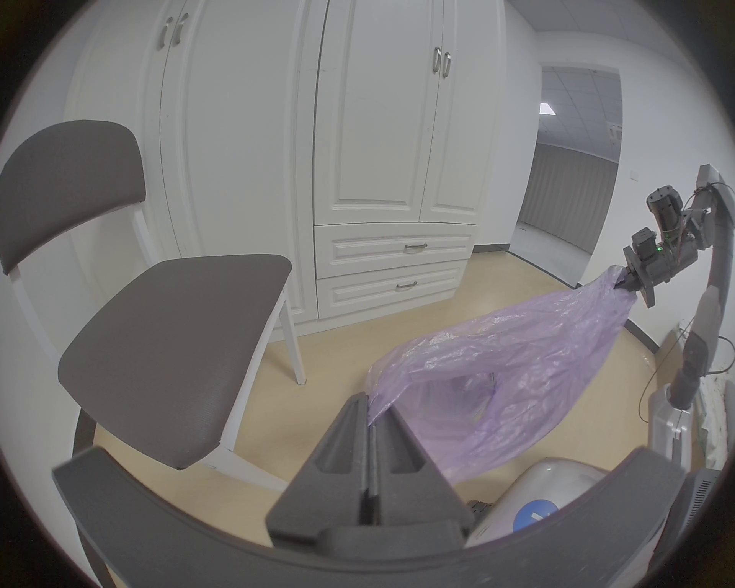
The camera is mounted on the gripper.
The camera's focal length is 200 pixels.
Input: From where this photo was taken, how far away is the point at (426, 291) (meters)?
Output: 0.967 meters
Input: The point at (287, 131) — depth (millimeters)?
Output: 391 millimeters
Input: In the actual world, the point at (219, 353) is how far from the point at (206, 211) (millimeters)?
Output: 449 millimeters
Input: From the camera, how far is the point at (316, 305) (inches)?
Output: 28.6 inches
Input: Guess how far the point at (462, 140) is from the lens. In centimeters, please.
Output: 59.4 centimeters
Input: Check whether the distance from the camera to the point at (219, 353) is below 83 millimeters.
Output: no
